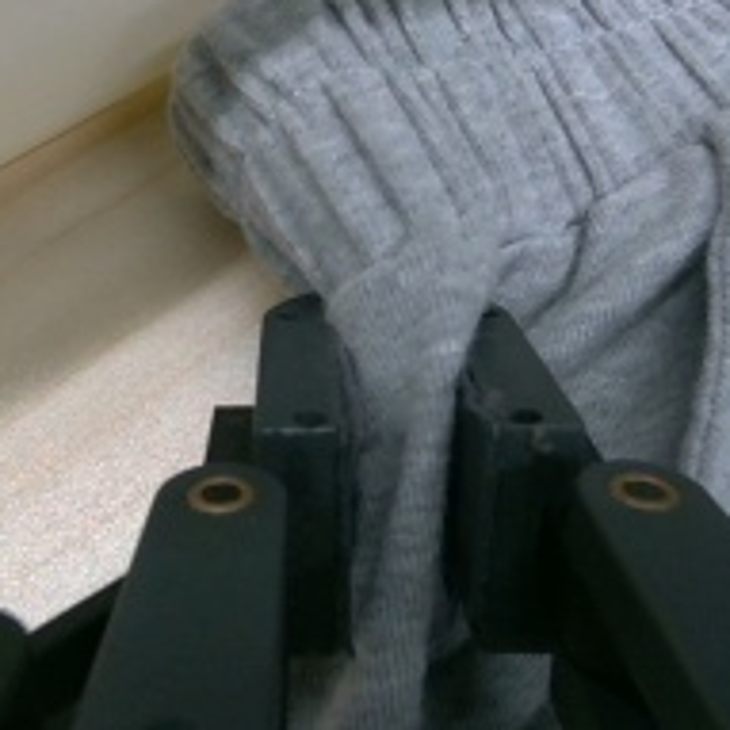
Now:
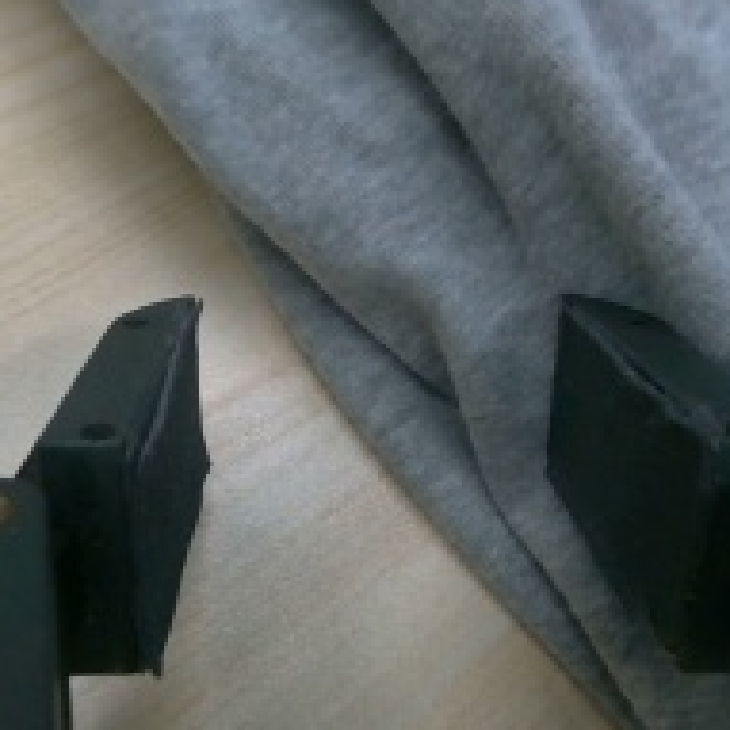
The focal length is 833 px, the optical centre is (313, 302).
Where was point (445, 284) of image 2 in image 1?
moved
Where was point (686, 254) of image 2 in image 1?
moved
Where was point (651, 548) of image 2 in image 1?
on the gripper
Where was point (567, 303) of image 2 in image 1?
moved
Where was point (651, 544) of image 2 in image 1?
on the gripper
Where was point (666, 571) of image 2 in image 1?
on the gripper
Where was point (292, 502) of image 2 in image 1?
out of view
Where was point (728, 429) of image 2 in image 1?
on the gripper
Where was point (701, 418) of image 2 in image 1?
on the gripper
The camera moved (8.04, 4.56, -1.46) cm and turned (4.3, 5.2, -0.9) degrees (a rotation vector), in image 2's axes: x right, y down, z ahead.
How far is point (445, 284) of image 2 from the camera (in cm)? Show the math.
Match in image 1: it moved, so can't triangulate
Estimated depth ≈ 9.8 cm
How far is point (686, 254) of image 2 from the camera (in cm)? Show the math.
Match in image 1: it moved, so can't triangulate
Estimated depth ≈ 8.8 cm
